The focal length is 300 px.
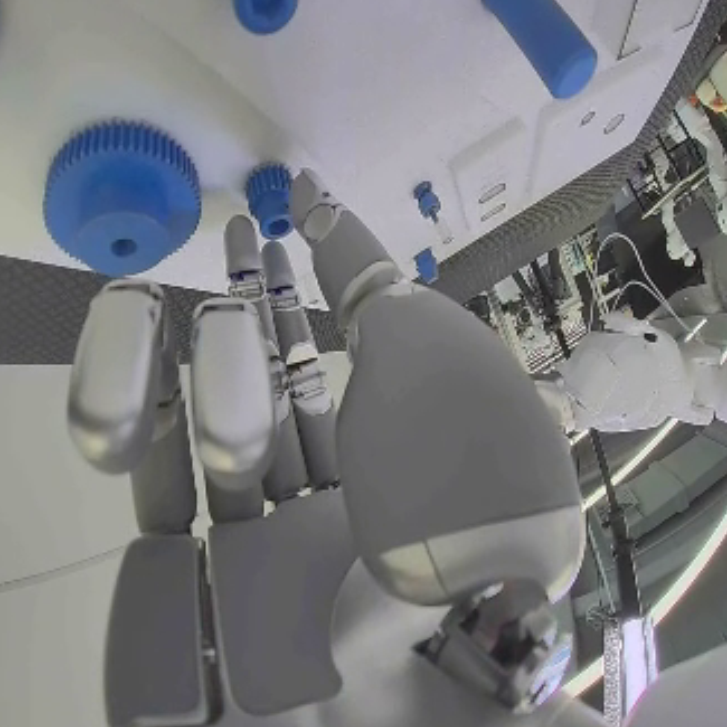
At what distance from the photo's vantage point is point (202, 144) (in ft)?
0.288

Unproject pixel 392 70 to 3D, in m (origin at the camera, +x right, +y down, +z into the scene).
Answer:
(0.010, -0.081, 0.084)

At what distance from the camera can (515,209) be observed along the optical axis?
260mm

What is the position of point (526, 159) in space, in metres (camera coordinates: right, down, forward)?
(0.121, -0.116, 0.181)

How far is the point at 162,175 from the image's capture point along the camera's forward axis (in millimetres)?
80

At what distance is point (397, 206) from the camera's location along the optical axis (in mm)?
184

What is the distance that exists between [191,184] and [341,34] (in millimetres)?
66

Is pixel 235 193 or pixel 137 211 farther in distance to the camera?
pixel 235 193

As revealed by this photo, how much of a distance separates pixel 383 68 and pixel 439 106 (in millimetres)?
43

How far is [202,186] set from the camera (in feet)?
0.348

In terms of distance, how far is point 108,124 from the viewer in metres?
0.061

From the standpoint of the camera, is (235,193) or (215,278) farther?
(215,278)

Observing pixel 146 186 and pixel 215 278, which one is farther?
pixel 215 278

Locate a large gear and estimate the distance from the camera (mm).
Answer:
(121, 195), 72 mm

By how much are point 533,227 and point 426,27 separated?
14.69 inches

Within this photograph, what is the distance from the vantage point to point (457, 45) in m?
0.079

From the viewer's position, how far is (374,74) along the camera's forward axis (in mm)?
84

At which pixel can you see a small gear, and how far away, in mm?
[271,195], 110 mm

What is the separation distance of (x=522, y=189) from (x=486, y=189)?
0.053 metres
